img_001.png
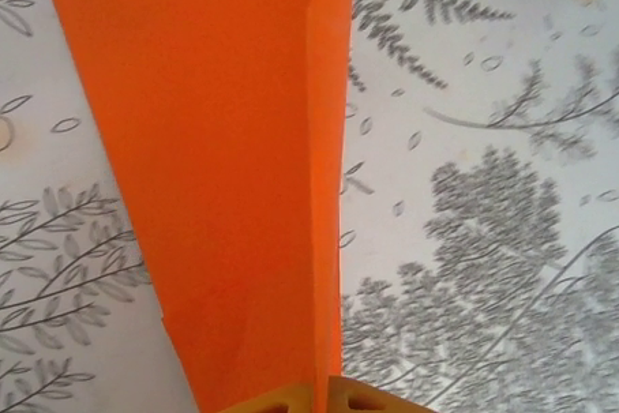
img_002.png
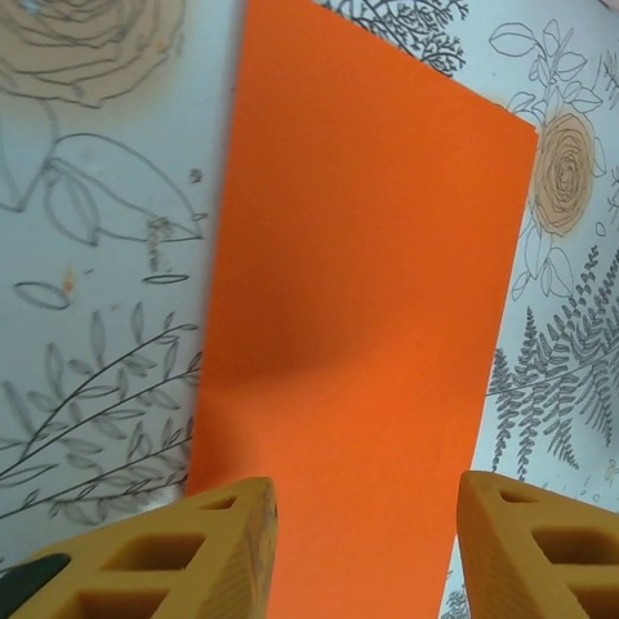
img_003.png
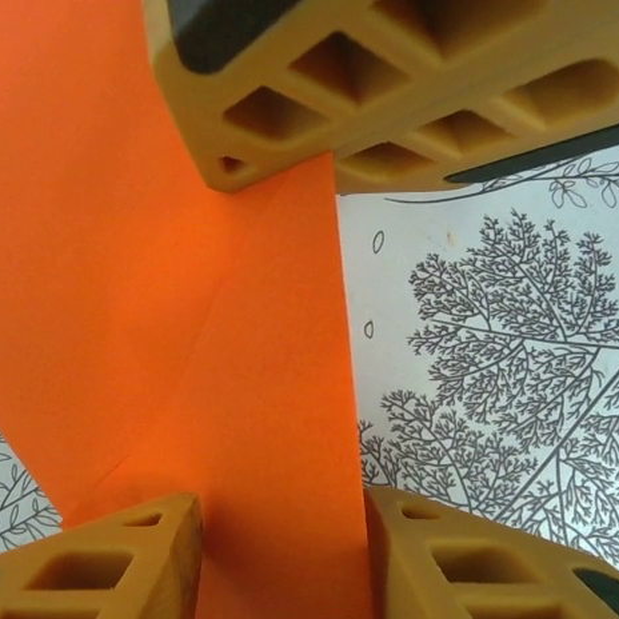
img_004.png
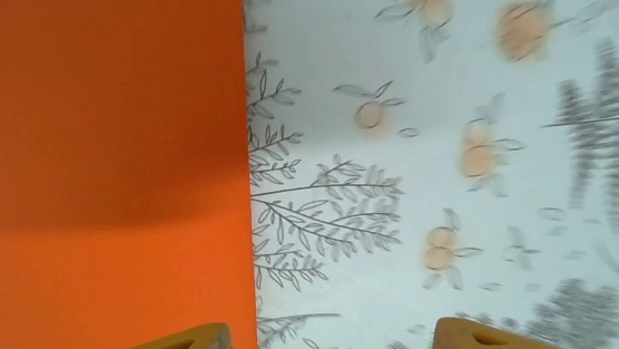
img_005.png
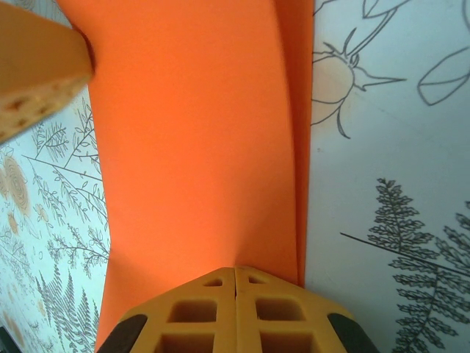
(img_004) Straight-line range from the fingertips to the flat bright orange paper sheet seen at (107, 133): 3 inches.
